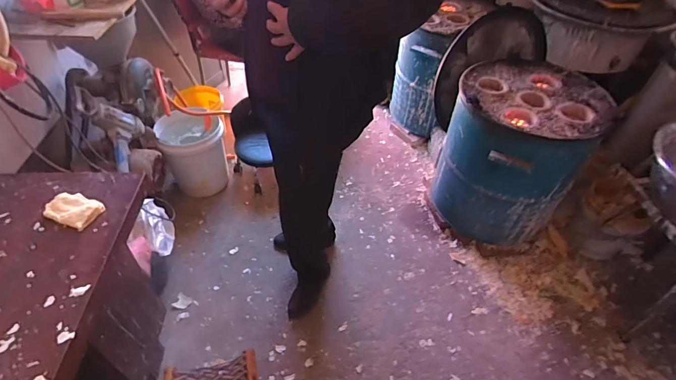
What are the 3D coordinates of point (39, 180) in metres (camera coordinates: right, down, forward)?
(-0.755, -0.024, 0.935)

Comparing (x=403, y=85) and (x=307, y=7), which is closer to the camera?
(x=307, y=7)

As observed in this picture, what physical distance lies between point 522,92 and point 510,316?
0.93 meters

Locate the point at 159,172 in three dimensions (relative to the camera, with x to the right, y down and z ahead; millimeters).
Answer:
(-743, -75, 1543)

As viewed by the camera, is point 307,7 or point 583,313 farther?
point 583,313

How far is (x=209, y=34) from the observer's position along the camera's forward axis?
7.145 feet

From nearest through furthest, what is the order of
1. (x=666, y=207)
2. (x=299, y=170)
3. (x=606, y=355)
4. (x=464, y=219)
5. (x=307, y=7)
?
(x=307, y=7) → (x=299, y=170) → (x=666, y=207) → (x=606, y=355) → (x=464, y=219)

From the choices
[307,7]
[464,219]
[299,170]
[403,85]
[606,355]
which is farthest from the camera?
[403,85]

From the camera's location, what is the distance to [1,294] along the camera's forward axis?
72.3 cm

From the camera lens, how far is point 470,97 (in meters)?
1.43

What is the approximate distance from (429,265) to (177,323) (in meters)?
1.10

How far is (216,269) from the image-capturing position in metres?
1.63

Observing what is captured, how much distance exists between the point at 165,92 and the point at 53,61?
0.46 meters

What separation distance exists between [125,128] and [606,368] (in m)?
2.06

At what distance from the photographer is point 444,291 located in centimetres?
161.6

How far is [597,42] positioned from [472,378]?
1943 millimetres

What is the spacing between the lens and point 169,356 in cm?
137.1

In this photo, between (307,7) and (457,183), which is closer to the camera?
(307,7)

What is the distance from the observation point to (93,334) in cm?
87.9

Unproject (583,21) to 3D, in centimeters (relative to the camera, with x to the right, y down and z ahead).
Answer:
(136.8, -93.9, 205.8)

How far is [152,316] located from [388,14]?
1.16m

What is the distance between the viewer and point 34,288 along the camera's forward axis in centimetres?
73.6

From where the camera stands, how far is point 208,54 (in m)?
2.25
